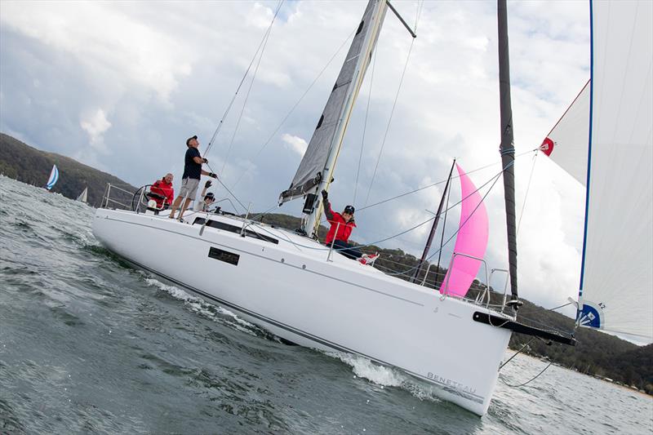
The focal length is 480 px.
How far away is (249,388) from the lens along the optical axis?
4434 millimetres

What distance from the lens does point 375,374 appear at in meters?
5.87

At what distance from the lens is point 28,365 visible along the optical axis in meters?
3.48

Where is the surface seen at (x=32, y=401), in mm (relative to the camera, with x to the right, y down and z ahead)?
(-1848, 1153, 2982)

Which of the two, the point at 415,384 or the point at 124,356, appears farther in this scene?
the point at 415,384

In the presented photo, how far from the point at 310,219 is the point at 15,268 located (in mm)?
4378

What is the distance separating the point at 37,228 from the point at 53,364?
8669 mm

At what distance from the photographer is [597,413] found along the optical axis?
733 inches

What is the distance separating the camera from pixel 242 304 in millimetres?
6727

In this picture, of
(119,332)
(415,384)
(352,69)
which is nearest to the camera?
(119,332)

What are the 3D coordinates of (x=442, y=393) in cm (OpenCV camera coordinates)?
(141, 213, 574)

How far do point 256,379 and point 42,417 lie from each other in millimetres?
2214

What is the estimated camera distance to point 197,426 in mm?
3338

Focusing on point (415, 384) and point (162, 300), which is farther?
point (162, 300)

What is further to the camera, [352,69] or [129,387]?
[352,69]

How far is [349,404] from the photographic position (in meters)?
4.88

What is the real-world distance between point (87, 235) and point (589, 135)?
504 inches

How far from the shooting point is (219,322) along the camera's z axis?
6586 millimetres

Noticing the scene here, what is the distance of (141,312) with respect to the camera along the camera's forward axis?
19.6ft

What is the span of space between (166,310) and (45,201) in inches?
1039

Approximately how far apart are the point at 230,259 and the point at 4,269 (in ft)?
9.29

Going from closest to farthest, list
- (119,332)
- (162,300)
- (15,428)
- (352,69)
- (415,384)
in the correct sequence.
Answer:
1. (15,428)
2. (119,332)
3. (415,384)
4. (162,300)
5. (352,69)

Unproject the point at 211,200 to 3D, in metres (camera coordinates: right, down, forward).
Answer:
(-2.49, -0.37, 10.32)
